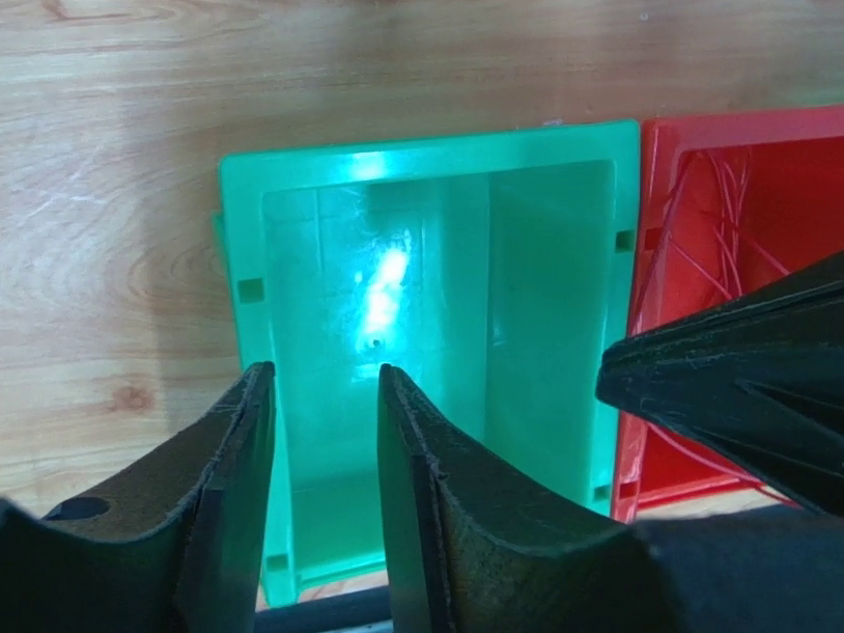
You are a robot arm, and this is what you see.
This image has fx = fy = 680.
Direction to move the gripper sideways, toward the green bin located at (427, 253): right.
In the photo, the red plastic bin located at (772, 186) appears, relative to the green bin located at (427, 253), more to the right.
